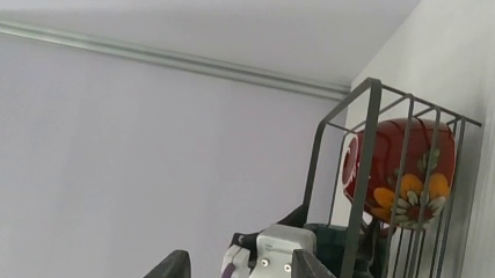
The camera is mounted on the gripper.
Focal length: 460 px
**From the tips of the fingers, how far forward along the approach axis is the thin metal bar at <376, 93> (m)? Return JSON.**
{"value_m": 0.228}

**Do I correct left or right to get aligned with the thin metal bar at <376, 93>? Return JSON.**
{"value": "right"}

